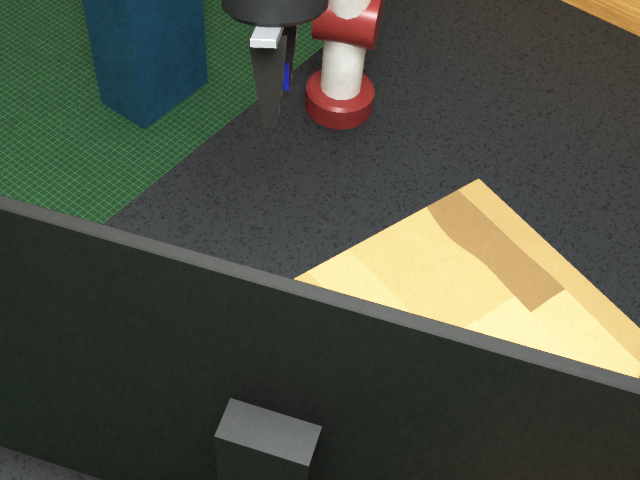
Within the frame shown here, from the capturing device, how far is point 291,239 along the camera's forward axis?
3.019ft

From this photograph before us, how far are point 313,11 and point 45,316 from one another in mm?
259

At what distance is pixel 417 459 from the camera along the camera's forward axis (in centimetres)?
48.0

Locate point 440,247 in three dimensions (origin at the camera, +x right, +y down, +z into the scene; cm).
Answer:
(13.0, 0.8, 92.5)

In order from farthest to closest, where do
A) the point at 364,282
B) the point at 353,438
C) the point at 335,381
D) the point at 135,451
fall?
the point at 364,282 > the point at 135,451 > the point at 353,438 > the point at 335,381

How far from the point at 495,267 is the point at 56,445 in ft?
1.601

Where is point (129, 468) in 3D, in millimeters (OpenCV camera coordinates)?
(-140, 168, 629)

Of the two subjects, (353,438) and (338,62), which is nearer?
(353,438)

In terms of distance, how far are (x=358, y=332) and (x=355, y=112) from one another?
0.638 m

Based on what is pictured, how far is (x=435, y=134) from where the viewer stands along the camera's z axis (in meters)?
1.034

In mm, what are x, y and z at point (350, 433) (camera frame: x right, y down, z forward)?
(17, 109, 480)

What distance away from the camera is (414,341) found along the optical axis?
1.285 feet

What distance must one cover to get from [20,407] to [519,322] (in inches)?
19.48

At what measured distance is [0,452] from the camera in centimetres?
75.2

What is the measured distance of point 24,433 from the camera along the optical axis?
640 mm

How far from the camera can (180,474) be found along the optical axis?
1.991 ft

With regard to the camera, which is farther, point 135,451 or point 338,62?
point 338,62

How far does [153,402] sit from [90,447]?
12.3cm

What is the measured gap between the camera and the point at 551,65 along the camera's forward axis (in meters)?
1.128

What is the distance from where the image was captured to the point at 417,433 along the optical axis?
45.7 cm

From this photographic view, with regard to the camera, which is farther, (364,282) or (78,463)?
(364,282)

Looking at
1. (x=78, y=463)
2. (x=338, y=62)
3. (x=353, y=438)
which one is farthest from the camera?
(x=338, y=62)

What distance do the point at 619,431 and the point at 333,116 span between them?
26.22 inches
